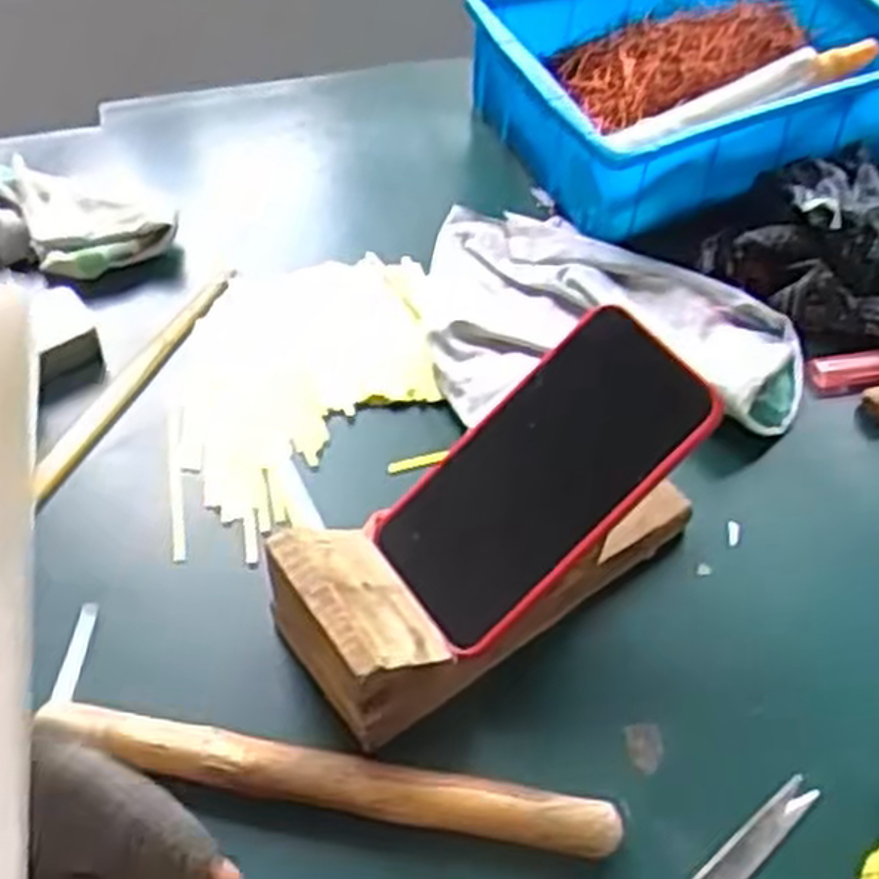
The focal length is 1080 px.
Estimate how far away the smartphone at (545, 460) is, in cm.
50.0
